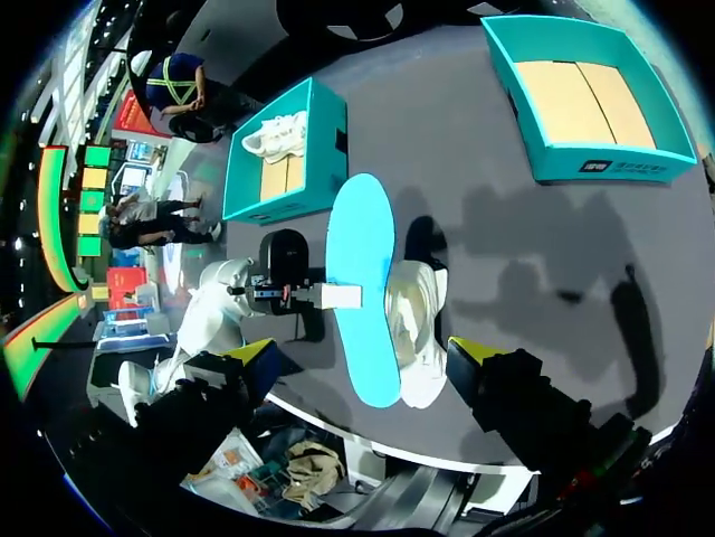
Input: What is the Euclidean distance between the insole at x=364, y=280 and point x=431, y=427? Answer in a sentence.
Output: It's about 42.7 cm.
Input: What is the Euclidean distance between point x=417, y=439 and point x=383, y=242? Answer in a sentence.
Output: It's about 50.0 cm.
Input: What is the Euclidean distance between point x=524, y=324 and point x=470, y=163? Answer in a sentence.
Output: It's about 30.9 cm.
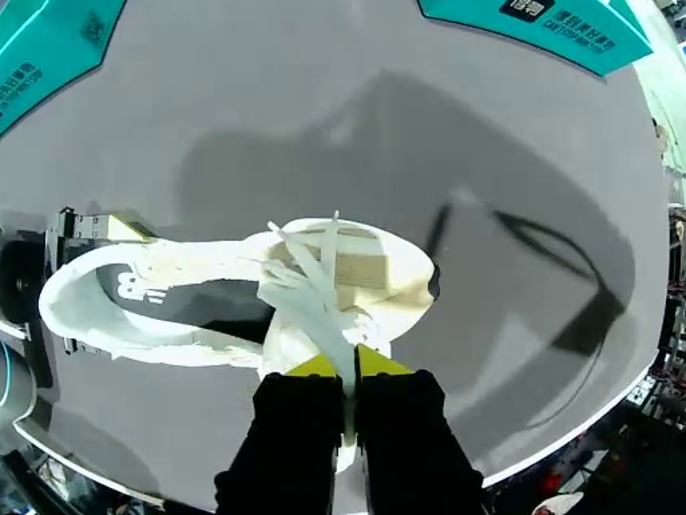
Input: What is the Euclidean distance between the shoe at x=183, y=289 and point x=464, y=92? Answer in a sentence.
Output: It's about 31.4 cm.
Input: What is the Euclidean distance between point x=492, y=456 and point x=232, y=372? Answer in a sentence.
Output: It's about 35.3 cm.
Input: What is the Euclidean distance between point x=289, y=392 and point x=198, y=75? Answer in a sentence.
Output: It's about 28.4 cm.
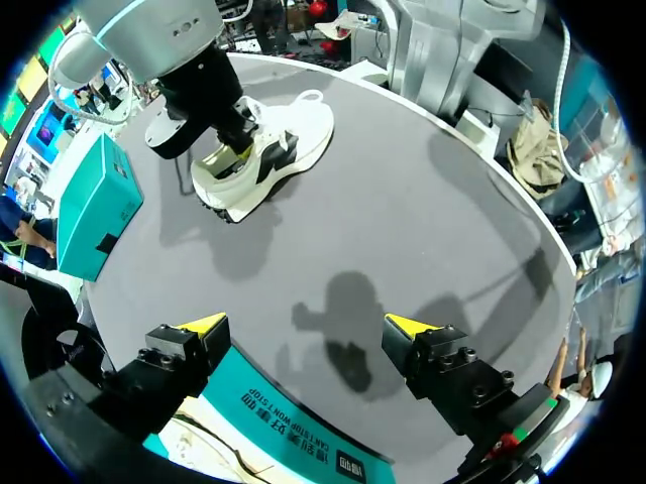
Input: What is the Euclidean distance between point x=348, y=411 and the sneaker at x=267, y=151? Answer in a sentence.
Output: It's about 41.3 cm.
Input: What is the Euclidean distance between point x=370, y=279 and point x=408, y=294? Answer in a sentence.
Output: It's about 6.3 cm.
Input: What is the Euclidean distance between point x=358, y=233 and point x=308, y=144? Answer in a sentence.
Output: It's about 17.9 cm.
